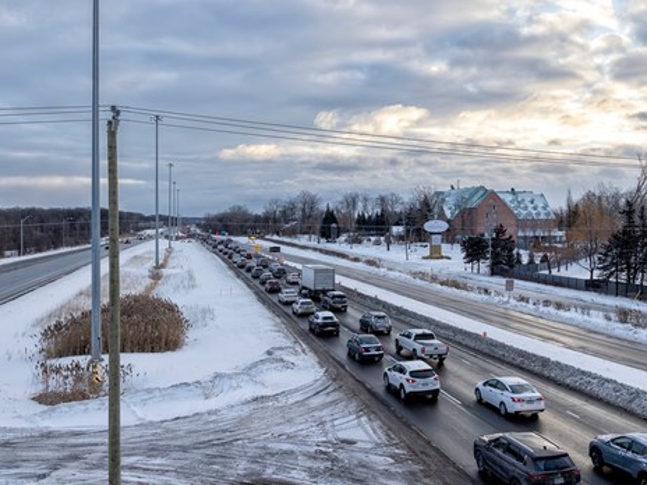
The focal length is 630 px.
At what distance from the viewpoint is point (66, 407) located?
843 inches

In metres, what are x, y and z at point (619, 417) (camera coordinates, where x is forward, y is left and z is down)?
(20.13, -9.54, 5.64)

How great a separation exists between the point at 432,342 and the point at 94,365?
14743 millimetres

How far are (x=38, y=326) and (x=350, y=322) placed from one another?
19.5 metres

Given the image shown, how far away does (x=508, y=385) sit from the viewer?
67.9 ft

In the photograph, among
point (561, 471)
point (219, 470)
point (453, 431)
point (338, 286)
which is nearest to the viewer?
point (561, 471)

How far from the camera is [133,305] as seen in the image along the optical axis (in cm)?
3752

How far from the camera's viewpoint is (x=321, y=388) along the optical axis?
24.3 meters

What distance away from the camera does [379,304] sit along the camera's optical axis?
166 feet

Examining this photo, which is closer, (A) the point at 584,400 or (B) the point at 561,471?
(B) the point at 561,471

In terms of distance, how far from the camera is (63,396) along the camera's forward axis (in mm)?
22474

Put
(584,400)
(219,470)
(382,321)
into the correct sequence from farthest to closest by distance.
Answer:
1. (382,321)
2. (584,400)
3. (219,470)

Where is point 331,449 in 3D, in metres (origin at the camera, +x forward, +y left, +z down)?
(17.39, -0.21, 5.72)

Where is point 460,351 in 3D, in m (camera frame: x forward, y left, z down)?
(31.92, -6.99, 5.57)

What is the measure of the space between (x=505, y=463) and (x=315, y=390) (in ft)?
35.2

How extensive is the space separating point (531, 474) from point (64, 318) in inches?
1273

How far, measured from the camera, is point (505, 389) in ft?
67.6

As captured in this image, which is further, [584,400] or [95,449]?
[584,400]

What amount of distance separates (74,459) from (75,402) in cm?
549

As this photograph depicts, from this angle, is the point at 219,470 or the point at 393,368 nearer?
the point at 219,470

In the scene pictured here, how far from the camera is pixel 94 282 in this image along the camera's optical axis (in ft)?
82.8

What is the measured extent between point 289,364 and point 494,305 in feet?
97.6

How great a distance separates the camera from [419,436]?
60.0ft
